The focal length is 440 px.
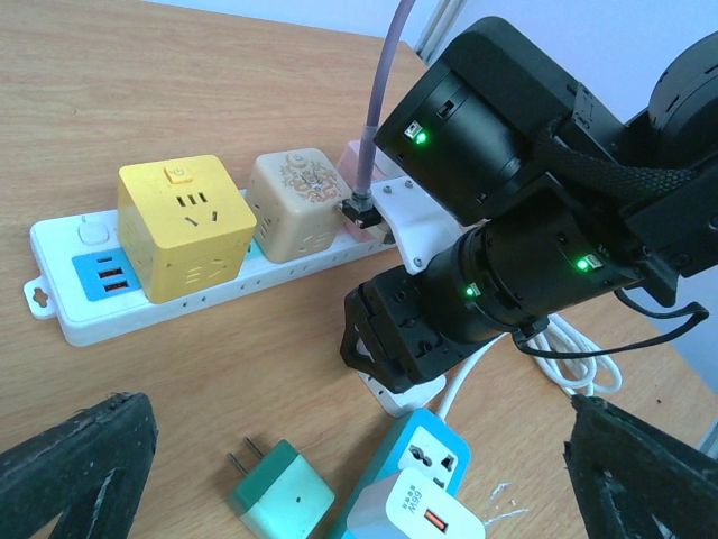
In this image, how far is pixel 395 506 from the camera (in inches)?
7.84

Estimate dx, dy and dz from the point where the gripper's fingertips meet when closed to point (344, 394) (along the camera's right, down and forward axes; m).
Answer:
(-0.008, 0.057, 0.217)

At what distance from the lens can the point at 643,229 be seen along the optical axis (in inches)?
5.68

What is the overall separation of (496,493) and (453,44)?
29.7 centimetres

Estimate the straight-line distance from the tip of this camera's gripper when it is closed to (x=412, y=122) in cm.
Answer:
12.1

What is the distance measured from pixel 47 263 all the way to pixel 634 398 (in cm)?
51.5

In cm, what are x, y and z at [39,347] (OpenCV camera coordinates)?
(-18.2, 4.7, 25.0)

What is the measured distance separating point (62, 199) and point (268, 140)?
0.649 feet

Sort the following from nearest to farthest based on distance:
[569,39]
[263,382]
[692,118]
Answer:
[692,118]
[263,382]
[569,39]

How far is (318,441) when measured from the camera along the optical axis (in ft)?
0.932

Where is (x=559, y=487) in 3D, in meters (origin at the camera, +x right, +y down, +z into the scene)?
(0.159, 0.172, 0.339)

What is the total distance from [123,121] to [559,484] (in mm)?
470

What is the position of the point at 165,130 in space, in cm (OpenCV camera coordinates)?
(-17.2, -12.2, 39.4)

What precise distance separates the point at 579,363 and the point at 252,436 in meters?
0.303

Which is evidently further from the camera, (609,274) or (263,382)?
(263,382)

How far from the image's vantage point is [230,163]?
403 mm

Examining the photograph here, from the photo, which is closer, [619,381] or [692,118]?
[692,118]

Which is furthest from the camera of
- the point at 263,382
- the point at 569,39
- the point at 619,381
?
the point at 569,39

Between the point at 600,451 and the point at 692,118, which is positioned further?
the point at 692,118

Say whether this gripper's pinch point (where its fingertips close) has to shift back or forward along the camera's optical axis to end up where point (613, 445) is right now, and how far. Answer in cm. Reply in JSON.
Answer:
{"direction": "back", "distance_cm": 1.9}

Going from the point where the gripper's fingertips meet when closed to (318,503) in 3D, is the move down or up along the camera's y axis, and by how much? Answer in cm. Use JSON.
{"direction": "down", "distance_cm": 9.6}

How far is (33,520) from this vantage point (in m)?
0.063

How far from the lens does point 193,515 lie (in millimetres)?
233

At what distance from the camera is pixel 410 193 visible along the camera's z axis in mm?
282

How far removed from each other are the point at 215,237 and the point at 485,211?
14.2cm

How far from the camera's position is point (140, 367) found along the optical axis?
0.872ft

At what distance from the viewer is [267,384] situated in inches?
11.53
